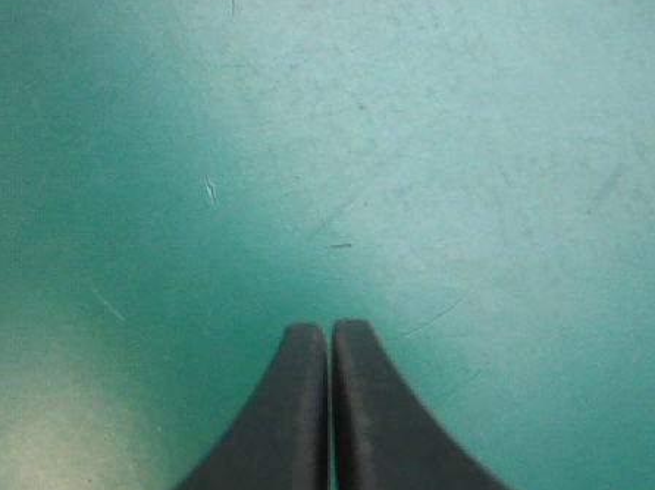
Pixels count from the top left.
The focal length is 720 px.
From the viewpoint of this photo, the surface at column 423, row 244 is twenty-six centimetres away.
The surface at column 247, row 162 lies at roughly twenty-six centimetres from the camera.
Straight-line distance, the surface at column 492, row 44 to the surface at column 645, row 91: six centimetres.
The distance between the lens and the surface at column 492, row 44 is twenty-six centimetres.
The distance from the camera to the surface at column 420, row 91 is twenty-six centimetres.
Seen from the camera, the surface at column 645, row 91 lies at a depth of twenty-six centimetres.
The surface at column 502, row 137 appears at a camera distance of twenty-six centimetres.
